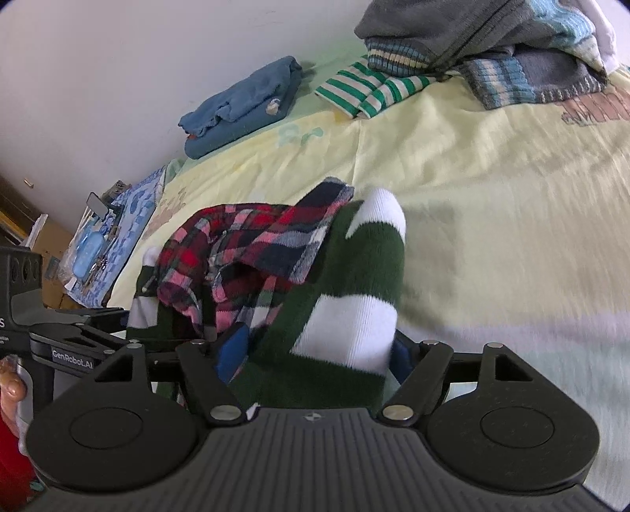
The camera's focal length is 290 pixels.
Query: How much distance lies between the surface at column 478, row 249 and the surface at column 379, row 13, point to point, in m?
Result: 0.289
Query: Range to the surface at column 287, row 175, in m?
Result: 0.323
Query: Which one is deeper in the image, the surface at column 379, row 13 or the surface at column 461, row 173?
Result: surface at column 379, row 13
